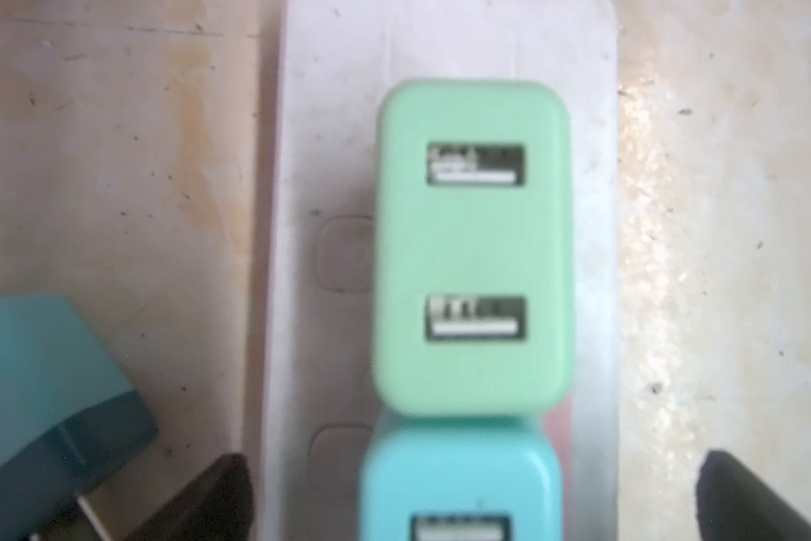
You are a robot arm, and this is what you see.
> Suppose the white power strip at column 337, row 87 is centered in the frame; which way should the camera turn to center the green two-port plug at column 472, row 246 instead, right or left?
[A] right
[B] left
[A] right
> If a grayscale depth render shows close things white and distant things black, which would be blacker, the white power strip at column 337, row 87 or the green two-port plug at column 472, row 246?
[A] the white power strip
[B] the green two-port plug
[A] the white power strip
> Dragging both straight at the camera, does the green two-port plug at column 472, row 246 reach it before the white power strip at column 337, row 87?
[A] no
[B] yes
[B] yes
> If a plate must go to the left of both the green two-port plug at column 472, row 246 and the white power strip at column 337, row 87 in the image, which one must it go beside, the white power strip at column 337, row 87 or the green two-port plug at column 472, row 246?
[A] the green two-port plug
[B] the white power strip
[B] the white power strip
